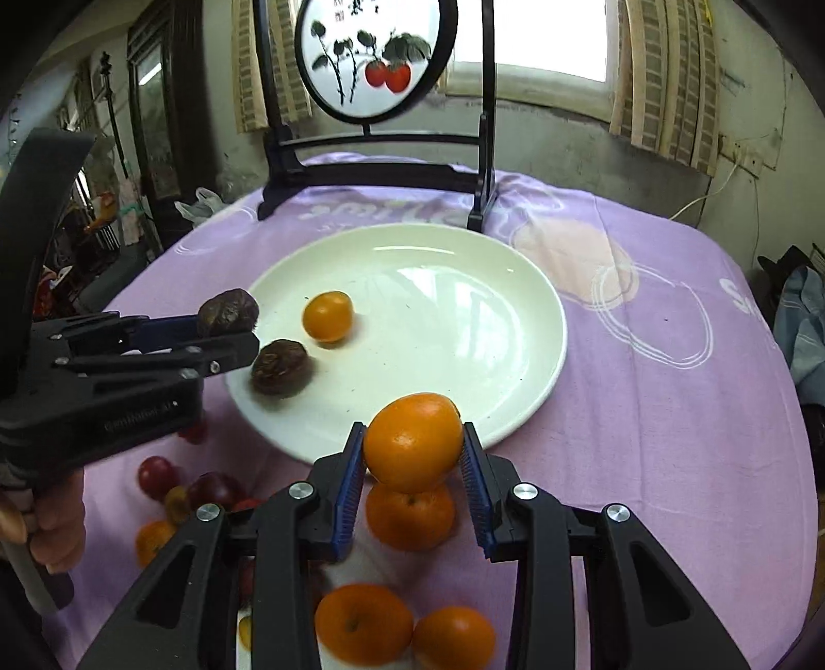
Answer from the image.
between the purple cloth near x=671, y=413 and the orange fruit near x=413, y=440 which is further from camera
purple cloth
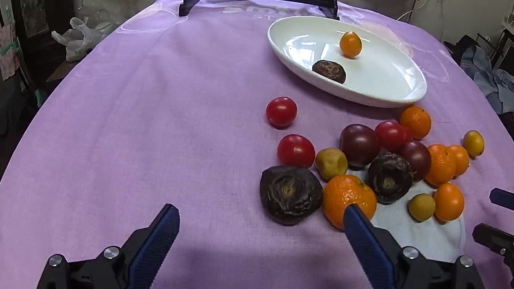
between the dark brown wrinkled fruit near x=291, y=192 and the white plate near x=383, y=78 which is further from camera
white plate
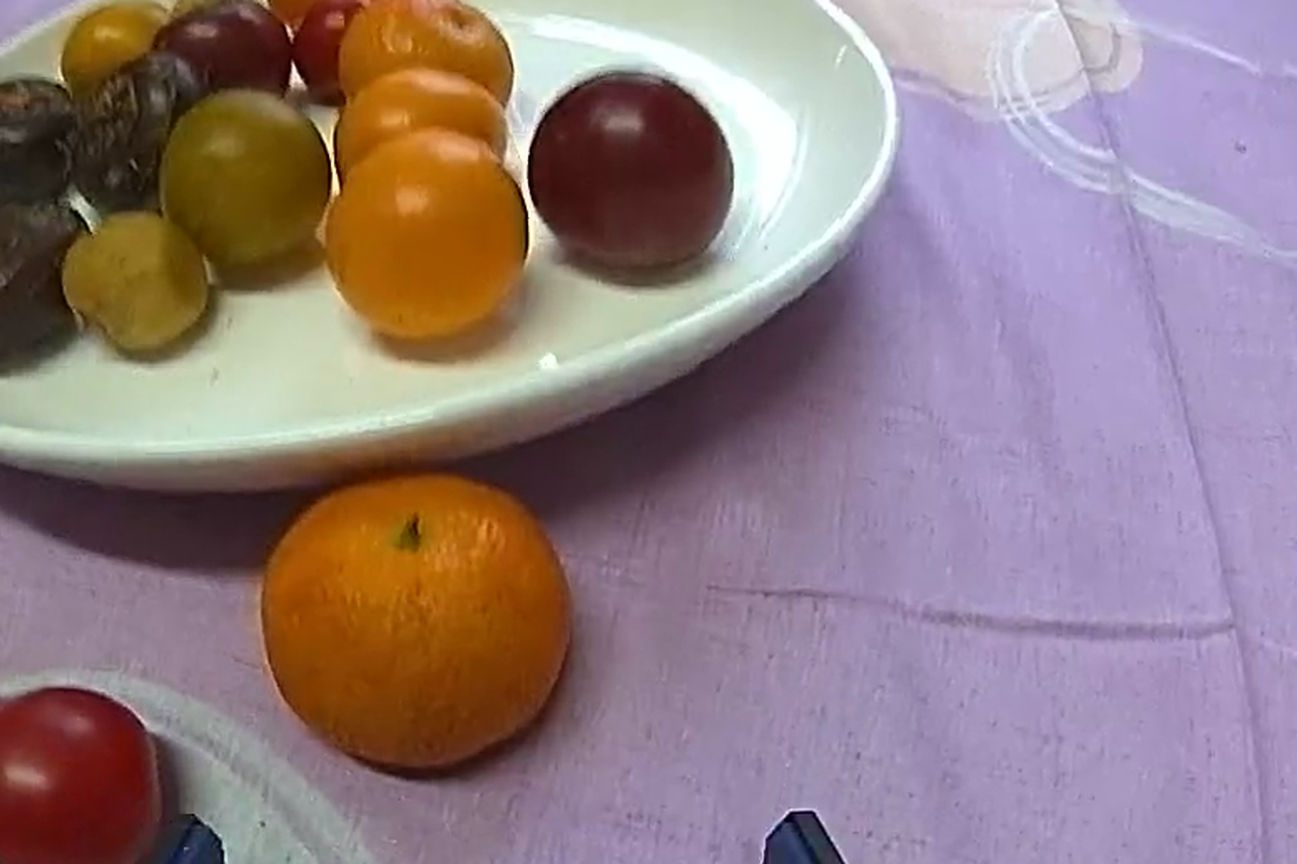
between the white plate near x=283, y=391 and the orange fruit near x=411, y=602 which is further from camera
white plate
